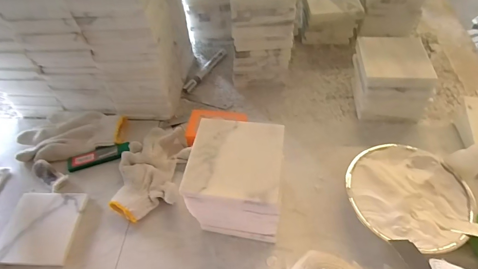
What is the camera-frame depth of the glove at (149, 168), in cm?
47.3
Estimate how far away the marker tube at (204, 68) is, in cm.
64.0
